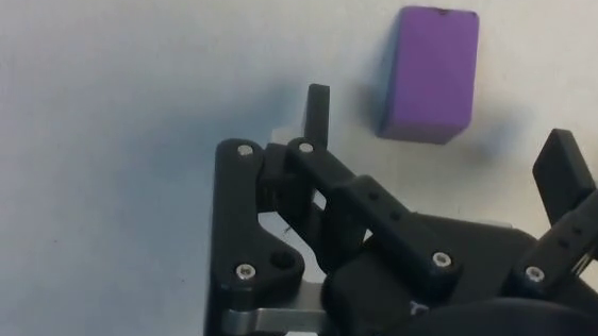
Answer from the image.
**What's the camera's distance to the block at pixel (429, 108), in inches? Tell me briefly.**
Relative to the camera, the block at pixel (429, 108) sits at a depth of 9.5 inches.

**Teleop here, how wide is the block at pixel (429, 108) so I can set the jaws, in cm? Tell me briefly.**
To fit around the block at pixel (429, 108), the fingers should spread 3.0 centimetres.

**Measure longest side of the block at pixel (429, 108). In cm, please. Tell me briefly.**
Taking its longest dimension, the block at pixel (429, 108) measures about 5.4 centimetres.

